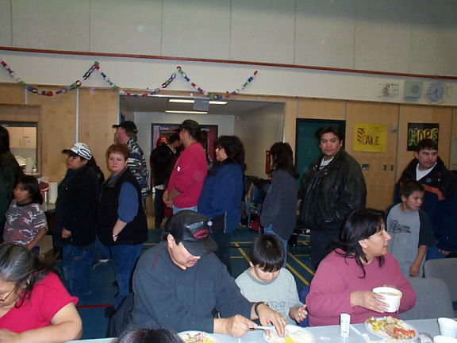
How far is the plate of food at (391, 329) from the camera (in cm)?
172.7
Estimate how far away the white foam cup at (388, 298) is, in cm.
168.4
